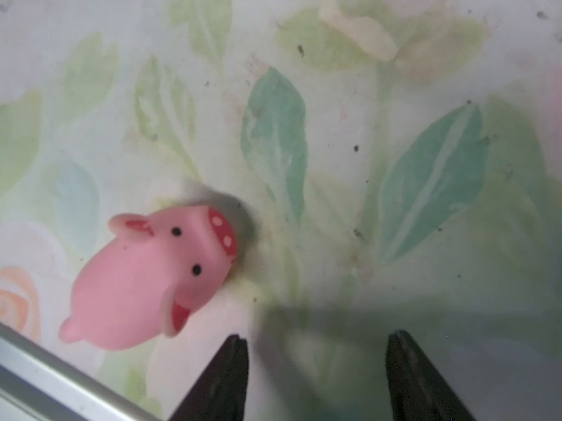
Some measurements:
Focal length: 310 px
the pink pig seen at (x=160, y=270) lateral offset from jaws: 4 centimetres left
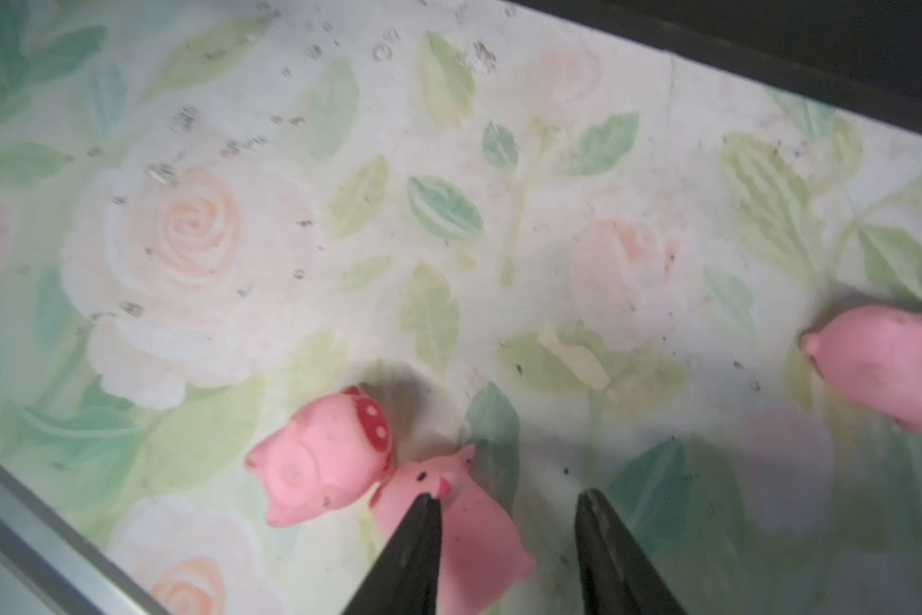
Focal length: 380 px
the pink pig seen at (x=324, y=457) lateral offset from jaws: 5 centimetres left
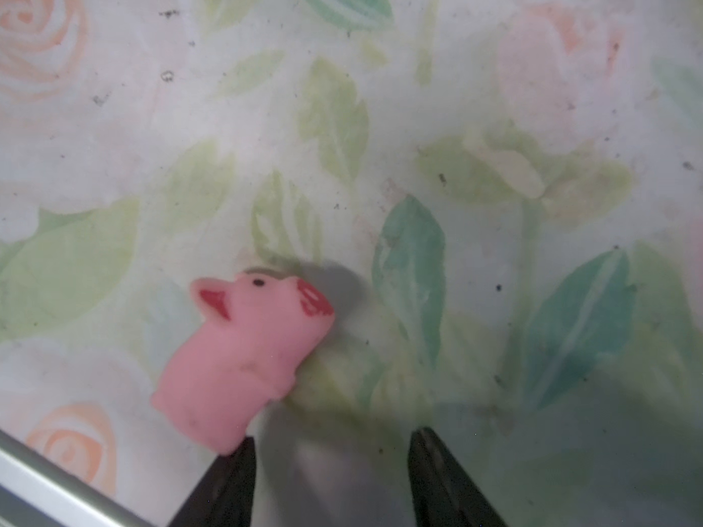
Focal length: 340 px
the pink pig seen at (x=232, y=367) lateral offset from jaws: 2 centimetres left
